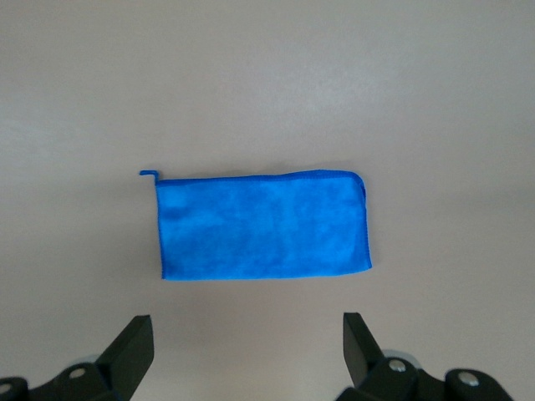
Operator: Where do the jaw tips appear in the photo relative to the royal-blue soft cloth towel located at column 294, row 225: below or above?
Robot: Below
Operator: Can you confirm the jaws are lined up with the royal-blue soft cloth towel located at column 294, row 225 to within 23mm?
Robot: No
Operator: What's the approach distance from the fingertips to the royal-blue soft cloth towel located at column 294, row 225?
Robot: 286mm
